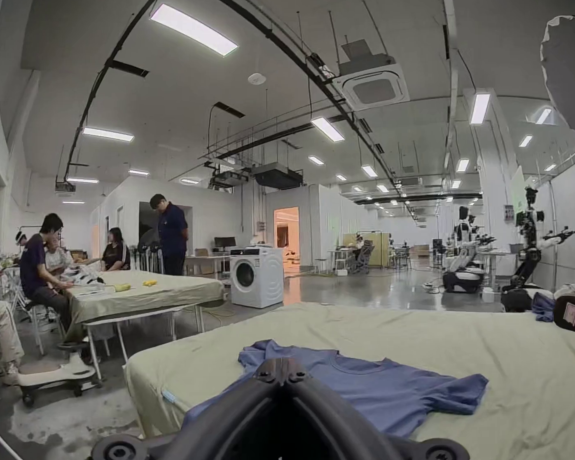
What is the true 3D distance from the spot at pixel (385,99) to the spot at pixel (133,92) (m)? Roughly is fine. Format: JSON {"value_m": 6.0}
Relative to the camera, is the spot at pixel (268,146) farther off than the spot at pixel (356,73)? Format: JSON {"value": true}
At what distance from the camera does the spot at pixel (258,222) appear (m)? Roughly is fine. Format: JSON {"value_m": 8.3}
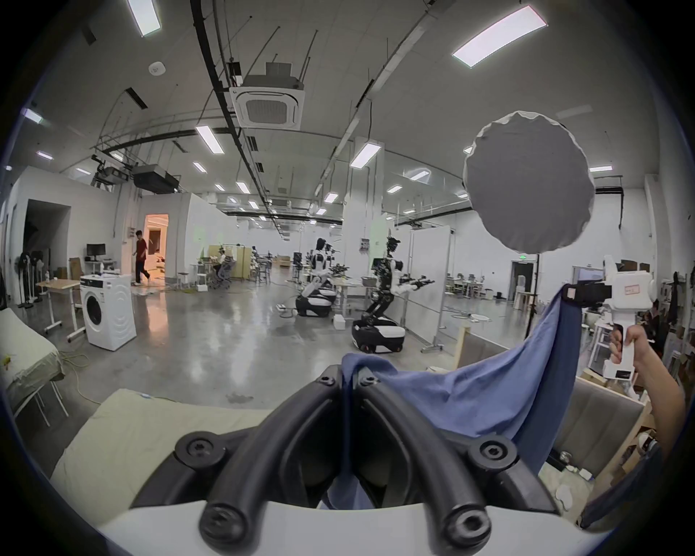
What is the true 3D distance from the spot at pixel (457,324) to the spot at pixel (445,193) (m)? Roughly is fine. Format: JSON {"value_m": 5.9}
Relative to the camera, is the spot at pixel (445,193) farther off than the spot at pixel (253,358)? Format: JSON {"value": true}
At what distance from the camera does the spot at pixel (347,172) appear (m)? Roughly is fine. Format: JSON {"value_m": 6.3}
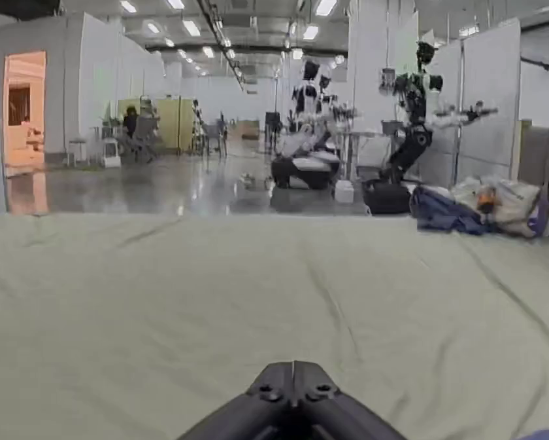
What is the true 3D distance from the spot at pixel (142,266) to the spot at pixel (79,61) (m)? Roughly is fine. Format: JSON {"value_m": 7.0}
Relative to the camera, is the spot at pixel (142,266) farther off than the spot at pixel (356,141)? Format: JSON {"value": false}
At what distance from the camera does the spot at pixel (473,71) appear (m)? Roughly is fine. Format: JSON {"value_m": 3.1}
